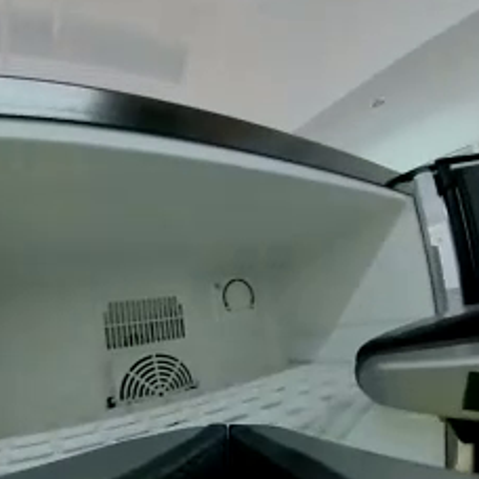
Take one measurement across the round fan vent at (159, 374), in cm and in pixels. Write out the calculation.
Actual size ≈ 7.1 cm
Endpoints: (121, 382), (187, 369)
Size in pixels = sqrt((187 - 121)^2 + (382 - 369)^2) = 67 px
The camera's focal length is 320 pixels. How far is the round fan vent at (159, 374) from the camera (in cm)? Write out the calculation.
Depth = focal length * actual size / size in pixels = 320 * 7.1 / 67 = 33.9 cm
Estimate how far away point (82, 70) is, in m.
2.461
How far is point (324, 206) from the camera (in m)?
0.236
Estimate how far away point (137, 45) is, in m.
2.369
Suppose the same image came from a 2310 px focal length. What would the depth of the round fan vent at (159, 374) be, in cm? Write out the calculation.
Depth = focal length * actual size / size in pixels = 2310 * 7.1 / 67 = 244.8 cm
